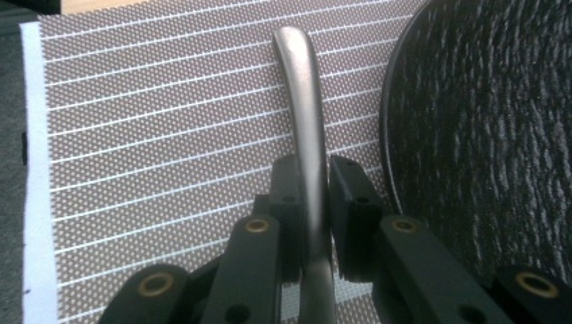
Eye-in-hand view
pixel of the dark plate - (486, 135)
